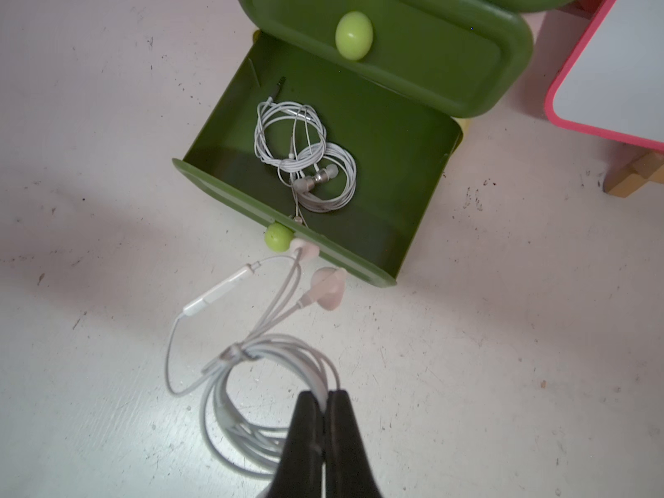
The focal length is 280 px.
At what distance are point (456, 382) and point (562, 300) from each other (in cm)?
12.5

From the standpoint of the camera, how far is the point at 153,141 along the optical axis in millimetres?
289

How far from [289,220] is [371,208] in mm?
102

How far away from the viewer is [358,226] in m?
0.270

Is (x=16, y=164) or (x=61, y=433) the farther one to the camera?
(x=16, y=164)

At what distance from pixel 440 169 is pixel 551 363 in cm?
19.1

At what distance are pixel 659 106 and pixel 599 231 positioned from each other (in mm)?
105

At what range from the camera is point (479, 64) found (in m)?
0.164

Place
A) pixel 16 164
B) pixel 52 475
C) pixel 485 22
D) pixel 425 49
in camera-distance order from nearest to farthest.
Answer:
pixel 485 22
pixel 425 49
pixel 52 475
pixel 16 164

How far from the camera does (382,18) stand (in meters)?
0.166

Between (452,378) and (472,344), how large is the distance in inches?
1.32

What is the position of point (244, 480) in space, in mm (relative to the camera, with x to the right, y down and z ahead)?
(-73, 180, 232)

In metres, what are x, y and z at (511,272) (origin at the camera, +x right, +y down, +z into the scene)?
(0.171, 0.020, 0.267)

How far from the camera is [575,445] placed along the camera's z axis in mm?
240

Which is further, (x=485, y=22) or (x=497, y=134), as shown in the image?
(x=497, y=134)

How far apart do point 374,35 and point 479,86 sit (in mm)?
73

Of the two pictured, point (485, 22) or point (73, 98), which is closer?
point (485, 22)

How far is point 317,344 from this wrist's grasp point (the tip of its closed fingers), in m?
0.162

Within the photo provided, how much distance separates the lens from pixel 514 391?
248 mm

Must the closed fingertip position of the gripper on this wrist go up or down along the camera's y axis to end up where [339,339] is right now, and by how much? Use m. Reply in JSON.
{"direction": "down", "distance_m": 0.027}

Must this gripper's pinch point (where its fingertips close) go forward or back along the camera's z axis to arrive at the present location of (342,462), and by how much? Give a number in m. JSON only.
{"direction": "back", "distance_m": 0.031}

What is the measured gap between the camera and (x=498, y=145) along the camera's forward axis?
291mm

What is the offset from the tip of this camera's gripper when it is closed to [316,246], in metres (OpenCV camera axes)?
(-0.012, -0.052, 0.117)

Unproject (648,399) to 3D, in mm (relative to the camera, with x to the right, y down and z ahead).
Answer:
(276, 122, 247)

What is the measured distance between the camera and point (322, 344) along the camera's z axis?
0.253 m

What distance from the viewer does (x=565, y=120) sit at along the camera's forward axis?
0.773 feet

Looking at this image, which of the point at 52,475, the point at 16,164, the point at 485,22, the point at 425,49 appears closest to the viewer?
the point at 485,22
